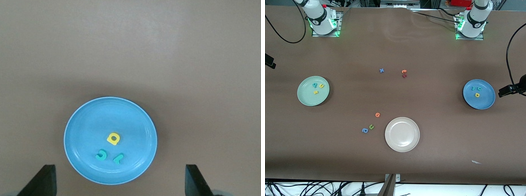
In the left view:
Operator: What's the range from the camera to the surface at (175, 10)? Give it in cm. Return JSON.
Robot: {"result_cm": 43.8}
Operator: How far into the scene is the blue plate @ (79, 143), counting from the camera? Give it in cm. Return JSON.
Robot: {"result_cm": 49.1}
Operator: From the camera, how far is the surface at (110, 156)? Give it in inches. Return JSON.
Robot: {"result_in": 19.7}
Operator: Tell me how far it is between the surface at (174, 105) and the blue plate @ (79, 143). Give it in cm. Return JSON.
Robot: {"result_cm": 22.4}
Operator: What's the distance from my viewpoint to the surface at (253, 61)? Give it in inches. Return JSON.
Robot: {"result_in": 18.1}
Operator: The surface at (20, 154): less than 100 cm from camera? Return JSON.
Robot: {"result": true}
